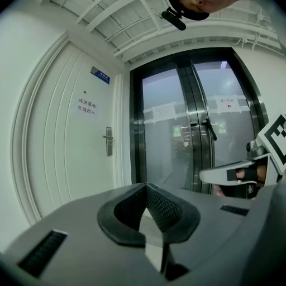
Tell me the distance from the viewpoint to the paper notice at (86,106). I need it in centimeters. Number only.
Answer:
69.0
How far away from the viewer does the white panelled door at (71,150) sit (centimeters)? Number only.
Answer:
56.2
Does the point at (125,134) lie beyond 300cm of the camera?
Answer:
no
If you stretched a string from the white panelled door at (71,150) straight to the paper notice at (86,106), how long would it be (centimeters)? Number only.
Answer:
43.4
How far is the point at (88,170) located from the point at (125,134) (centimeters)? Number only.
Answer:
63.8
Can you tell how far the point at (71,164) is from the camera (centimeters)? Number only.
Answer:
55.5
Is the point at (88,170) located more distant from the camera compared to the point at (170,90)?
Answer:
no
